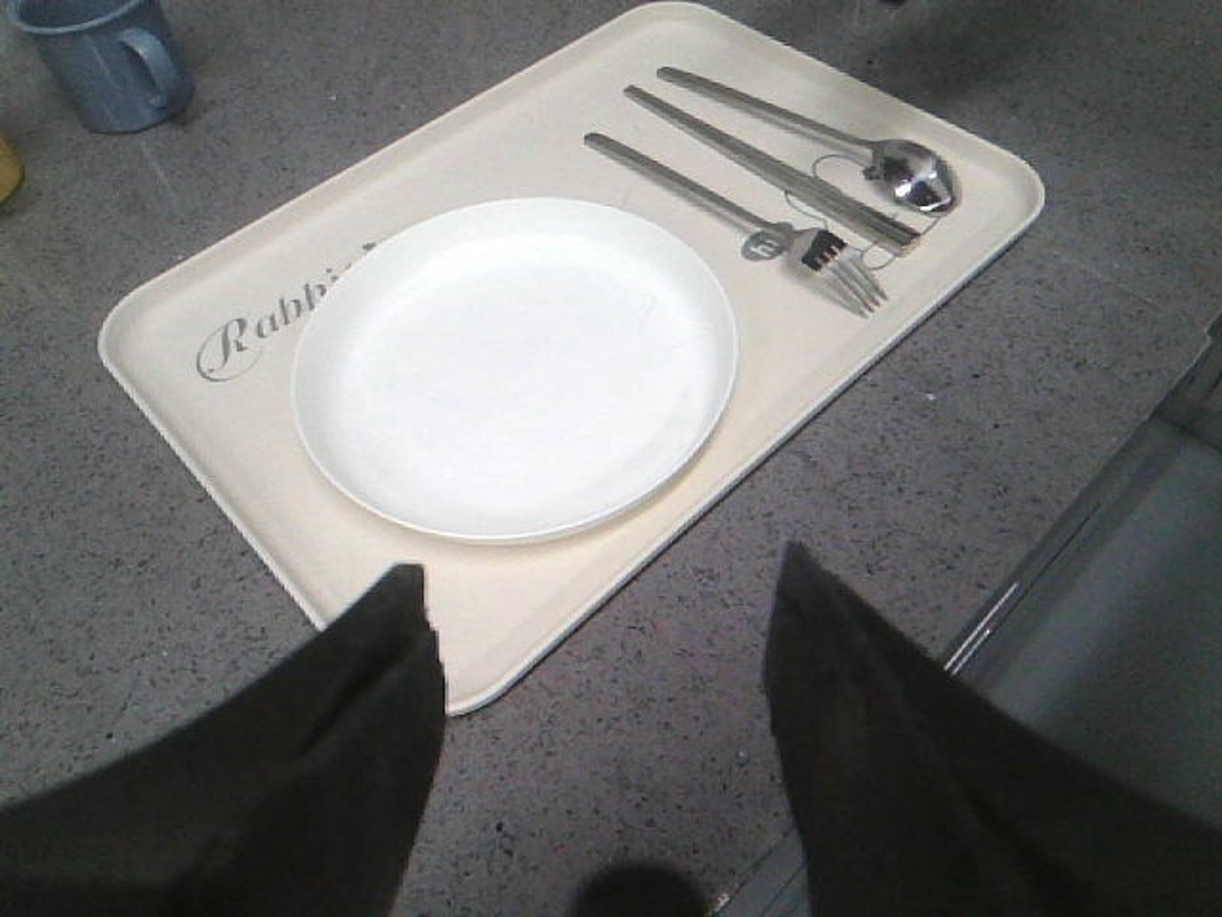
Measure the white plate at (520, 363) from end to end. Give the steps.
Physical size ≈ 18.2 cm
Opposite edges: (292, 378), (735, 361)
Apparent size = √((735 - 292)² + (378 - 361)²) = 443 px
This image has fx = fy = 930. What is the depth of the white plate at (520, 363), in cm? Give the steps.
Distance from the camera = focal length × physical size / apparent size = 930 × 18.2 / 443 = 38.2 cm
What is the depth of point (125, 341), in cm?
42.3
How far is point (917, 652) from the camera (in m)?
0.093
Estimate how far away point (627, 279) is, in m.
0.428
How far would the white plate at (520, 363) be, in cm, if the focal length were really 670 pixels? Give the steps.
Distance from the camera = focal length × physical size / apparent size = 670 × 18.2 / 443 = 27.5 cm
